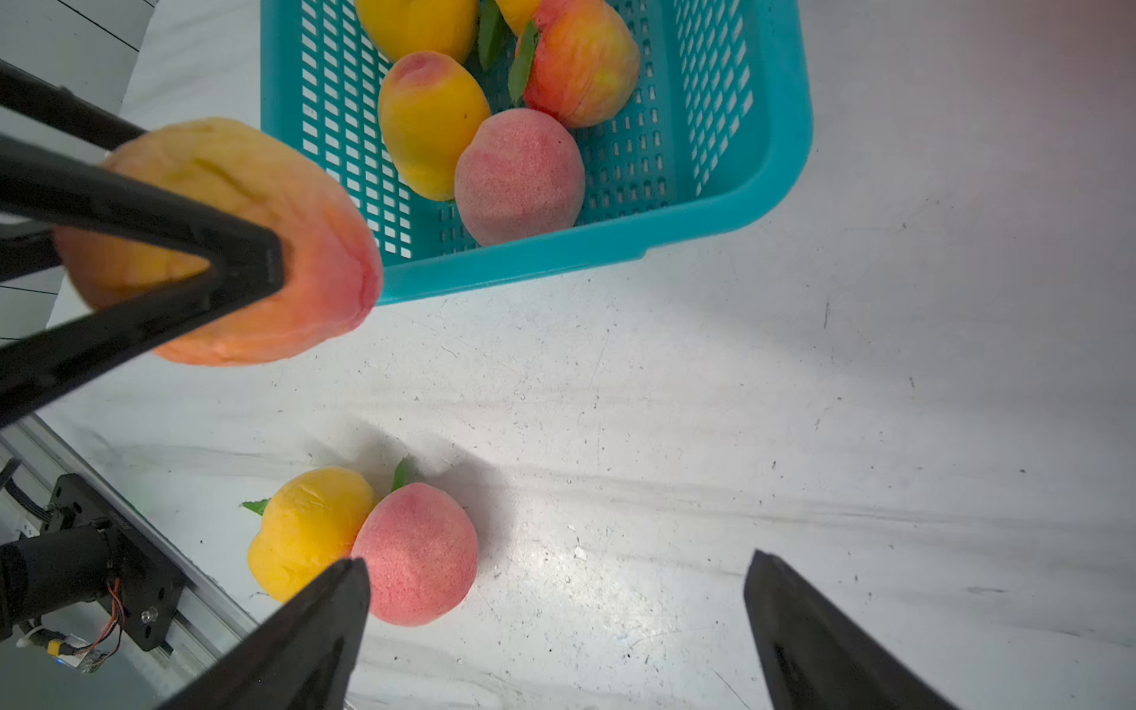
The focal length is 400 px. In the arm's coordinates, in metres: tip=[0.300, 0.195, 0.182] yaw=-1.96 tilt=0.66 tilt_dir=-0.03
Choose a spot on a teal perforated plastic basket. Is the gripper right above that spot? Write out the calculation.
Teal perforated plastic basket: pixel (692, 164)
Spot straight below the gripper: (626, 481)
Error right in the picture: about 0.047 m
Error up in the picture: about 0.184 m
Picture right, in the arm's axes = (cos(yaw), sin(yaw)) = (cos(-1.96), sin(-1.96)) = (-0.379, -0.925)
Picture up, in the arm's axes = (-sin(yaw), cos(yaw)) = (0.925, -0.379)
Move = error right * picture right + error up * picture up = 0.047 * (-0.379, -0.925) + 0.184 * (0.925, -0.379) = (0.152, -0.113) m
New position = tip + move = (0.300, 0.195) + (0.152, -0.113) = (0.452, 0.082) m
Length of the move = sqrt(0.152^2 + (-0.113)^2) = 0.189 m
Lined up (within 0.02 m)? 0.189 >= 0.02, so no
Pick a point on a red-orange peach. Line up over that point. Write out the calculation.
Red-orange peach: pixel (586, 63)
Spot straight below the gripper: (626, 481)
Error right in the picture: about -0.010 m
Error up in the picture: about 0.214 m
Picture right, in the arm's axes = (cos(yaw), sin(yaw)) = (cos(-1.96), sin(-1.96)) = (-0.379, -0.925)
Picture up, in the arm's axes = (-sin(yaw), cos(yaw)) = (0.925, -0.379)
Move = error right * picture right + error up * picture up = -0.010 * (-0.379, -0.925) + 0.214 * (0.925, -0.379) = (0.202, -0.072) m
New position = tip + move = (0.300, 0.195) + (0.202, -0.072) = (0.502, 0.123) m
Length of the move = sqrt(0.202^2 + (-0.072)^2) = 0.214 m
Lined up before moving (within 0.02 m)? 0.214 >= 0.02, so no
